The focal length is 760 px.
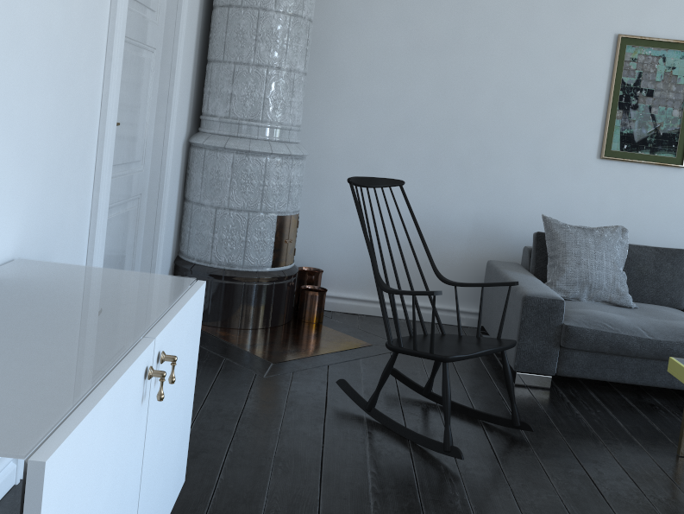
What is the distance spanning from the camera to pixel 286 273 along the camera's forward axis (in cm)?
455

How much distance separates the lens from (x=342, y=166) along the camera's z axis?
4.95m

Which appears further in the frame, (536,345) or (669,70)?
(669,70)

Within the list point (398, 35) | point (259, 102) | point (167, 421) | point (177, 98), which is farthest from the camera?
point (398, 35)

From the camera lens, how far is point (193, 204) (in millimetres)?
4422

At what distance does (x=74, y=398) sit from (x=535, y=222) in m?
5.50

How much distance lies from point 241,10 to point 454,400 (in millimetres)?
2393

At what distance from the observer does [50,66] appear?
229cm

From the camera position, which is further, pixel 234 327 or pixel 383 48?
pixel 383 48

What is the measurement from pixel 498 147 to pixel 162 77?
225 centimetres

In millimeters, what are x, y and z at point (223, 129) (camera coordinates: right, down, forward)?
(-677, -731, 4313)

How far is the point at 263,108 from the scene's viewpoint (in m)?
4.29

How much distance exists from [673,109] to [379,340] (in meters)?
2.45

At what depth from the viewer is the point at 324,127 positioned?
4.90 metres

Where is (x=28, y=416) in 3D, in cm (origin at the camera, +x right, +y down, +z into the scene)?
(-321, 162, 802)

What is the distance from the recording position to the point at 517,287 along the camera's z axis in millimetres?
4109

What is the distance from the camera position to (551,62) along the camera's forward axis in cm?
483

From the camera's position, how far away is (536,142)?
4.92 metres

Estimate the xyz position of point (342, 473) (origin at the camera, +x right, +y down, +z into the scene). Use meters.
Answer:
(0.00, 0.77, 2.80)

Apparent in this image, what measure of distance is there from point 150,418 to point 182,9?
260cm

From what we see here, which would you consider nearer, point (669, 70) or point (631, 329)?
point (631, 329)

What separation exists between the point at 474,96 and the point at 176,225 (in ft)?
6.78

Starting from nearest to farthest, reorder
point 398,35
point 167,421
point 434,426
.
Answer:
point 167,421 → point 434,426 → point 398,35
